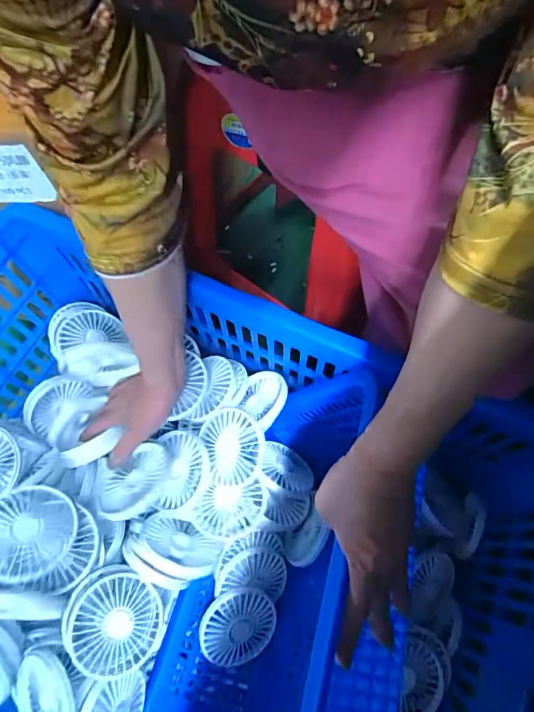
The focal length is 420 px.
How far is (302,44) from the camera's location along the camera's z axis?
192 millimetres

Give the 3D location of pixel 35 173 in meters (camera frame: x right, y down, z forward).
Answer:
(-0.237, -0.187, 0.429)

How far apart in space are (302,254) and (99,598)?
0.729 metres

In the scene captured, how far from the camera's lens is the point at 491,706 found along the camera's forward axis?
358mm

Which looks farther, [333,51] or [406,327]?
[406,327]

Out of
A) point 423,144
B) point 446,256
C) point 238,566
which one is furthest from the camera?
point 238,566

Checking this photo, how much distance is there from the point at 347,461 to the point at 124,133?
26.1 cm

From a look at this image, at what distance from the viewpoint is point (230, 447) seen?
46.4cm

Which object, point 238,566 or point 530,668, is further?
point 238,566

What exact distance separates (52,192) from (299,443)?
417mm

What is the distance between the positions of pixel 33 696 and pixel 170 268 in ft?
1.394

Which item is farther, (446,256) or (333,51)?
(446,256)

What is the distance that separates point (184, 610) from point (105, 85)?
51.1 cm

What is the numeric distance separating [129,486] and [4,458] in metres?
0.150

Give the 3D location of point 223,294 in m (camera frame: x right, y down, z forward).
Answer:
(-0.043, -0.061, 0.416)

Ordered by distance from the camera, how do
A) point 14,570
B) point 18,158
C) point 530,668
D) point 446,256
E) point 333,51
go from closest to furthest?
point 333,51
point 446,256
point 530,668
point 14,570
point 18,158

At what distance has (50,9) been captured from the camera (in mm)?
189

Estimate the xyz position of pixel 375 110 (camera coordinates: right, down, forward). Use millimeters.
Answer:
(74, -169, 287)

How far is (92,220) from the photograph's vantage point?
313 millimetres

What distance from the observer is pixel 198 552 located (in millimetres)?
443

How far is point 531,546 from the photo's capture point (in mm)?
414

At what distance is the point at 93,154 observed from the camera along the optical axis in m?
0.267

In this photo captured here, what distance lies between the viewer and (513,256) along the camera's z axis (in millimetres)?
205
